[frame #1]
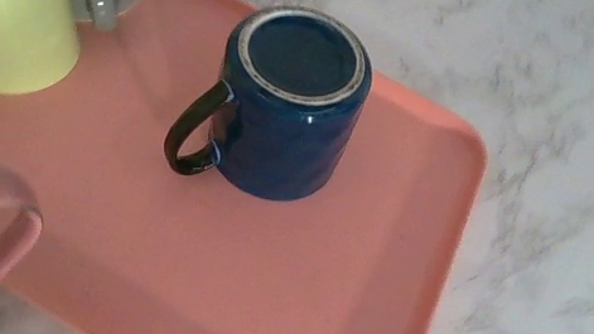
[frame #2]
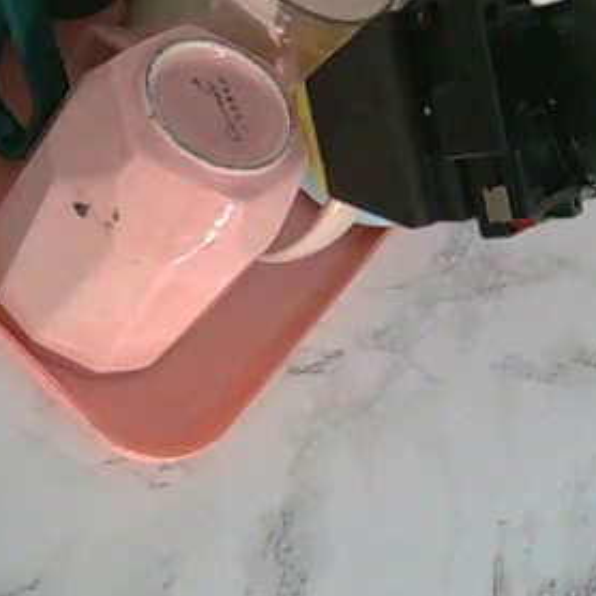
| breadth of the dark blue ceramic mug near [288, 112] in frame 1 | 8.1 cm. |
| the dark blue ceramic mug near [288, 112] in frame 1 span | 11.5 cm. |
